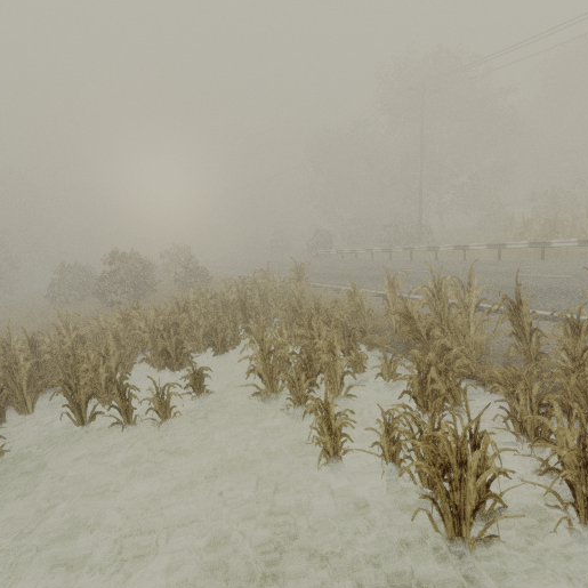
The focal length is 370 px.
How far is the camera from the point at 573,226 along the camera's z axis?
17.4 metres

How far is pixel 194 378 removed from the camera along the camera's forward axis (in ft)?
26.8

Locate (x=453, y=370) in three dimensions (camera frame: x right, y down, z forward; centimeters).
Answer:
(251, 123, 578)

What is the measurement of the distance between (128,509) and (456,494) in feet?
16.1

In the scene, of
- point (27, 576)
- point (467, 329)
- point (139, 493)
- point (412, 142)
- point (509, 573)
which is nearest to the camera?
point (509, 573)

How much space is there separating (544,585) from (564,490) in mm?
1180

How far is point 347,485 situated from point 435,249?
18703 millimetres

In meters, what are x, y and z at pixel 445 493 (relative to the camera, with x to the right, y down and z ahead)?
(1.53, 2.03, 3.62)

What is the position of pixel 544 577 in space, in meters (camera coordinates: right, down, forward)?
(2.60, 2.96, 3.70)

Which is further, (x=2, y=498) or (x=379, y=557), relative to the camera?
(x=2, y=498)

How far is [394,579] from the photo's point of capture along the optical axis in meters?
3.87

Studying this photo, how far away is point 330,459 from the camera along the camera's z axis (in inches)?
207

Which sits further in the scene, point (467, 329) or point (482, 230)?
point (482, 230)

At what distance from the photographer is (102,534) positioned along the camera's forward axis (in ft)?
16.7

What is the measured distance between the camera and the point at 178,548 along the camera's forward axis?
467cm

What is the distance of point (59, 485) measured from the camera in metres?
6.19

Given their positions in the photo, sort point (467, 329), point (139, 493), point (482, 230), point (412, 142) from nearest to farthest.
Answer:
point (139, 493) → point (467, 329) → point (482, 230) → point (412, 142)

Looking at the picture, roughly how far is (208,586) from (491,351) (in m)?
6.31

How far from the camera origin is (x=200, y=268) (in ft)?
85.3

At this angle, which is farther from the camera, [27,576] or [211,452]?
[211,452]

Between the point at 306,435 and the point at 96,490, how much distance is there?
3849mm
